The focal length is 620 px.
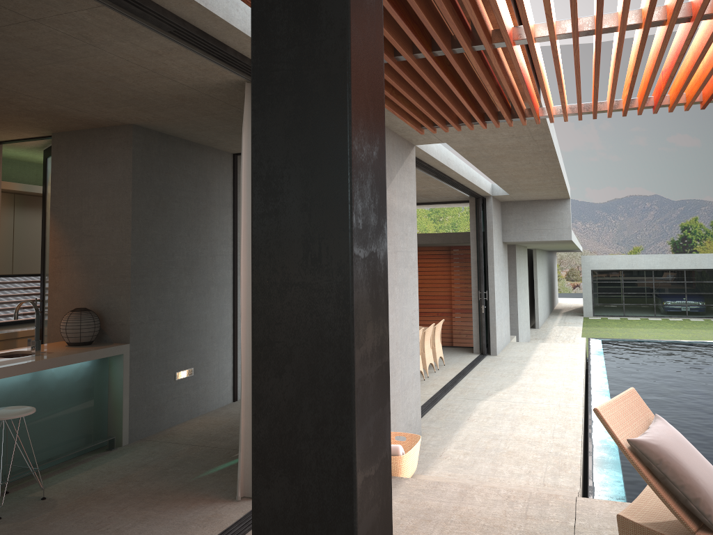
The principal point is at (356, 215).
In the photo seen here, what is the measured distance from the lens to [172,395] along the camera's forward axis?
20.3 ft

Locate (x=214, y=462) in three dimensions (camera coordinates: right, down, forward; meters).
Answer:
(-1.16, 2.02, 5.03)

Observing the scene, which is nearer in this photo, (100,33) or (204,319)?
(100,33)

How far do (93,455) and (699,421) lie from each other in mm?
6640

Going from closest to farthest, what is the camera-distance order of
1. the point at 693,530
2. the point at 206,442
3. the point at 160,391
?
1. the point at 693,530
2. the point at 206,442
3. the point at 160,391

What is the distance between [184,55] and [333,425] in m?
3.68

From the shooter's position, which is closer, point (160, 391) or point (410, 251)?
point (160, 391)

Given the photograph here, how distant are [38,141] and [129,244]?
1862 millimetres

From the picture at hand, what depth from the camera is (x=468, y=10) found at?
282cm

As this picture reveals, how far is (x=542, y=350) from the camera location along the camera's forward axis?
13.1 meters

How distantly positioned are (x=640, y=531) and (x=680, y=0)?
2614mm

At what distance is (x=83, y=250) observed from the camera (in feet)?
19.4

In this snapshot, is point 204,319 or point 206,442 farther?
point 204,319

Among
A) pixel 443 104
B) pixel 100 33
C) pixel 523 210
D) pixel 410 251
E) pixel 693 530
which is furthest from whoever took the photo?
pixel 523 210

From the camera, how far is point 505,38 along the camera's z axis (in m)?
3.18

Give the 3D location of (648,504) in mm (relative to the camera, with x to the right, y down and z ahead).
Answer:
(1637, 1614, 3449)

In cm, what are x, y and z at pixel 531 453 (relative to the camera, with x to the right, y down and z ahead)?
(176, 238, 618)

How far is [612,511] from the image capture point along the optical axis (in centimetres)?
399

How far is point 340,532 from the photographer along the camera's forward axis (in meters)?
0.64

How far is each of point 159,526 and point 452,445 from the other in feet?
11.5

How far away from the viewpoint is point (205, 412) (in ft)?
22.0

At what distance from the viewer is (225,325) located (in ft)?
23.4

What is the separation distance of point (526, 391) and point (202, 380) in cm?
489
